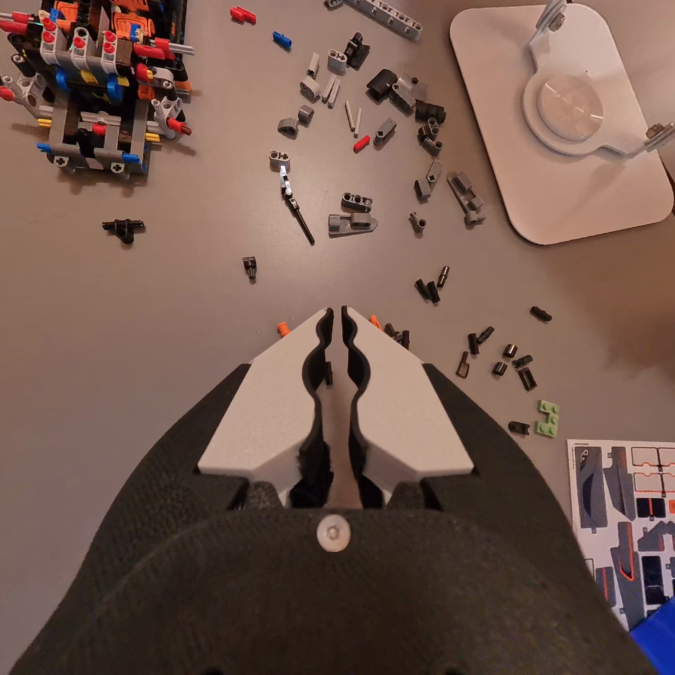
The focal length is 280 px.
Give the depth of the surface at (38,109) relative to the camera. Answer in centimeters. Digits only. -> 18.4
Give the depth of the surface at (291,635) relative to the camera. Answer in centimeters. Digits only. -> 3.9
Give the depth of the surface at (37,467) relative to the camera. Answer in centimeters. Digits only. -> 16.8
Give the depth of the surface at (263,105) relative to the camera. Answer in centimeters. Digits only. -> 22.0
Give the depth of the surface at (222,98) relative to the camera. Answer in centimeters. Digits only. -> 21.6
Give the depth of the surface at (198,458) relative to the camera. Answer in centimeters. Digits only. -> 6.5
